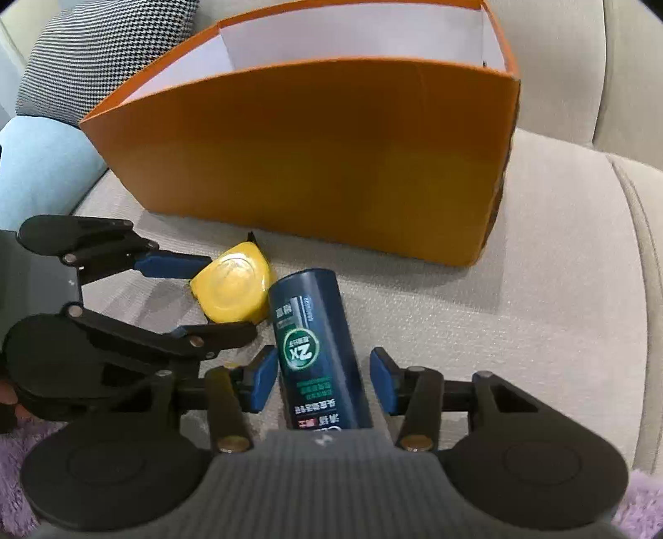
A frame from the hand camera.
Judging from the image, how far is pixel (382, 159) from the dark blue bottle at (319, 349)?

about 8.6 centimetres

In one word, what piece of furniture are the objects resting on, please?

Sofa

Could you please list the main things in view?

Box, tape measure, bottle, cushions, sofa, grippers

What's the distance from my viewpoint to pixel (157, 204)?

about 24.1 centimetres

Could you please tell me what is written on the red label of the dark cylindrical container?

The round label on the dark container is green and white rather than red, and it reads "YZ".

What's the distance from my viewpoint to pixel (573, 382)?

about 12.0 centimetres

how far away is the dark blue bottle at (319, 349) from the camera in this shot

about 12.8 centimetres

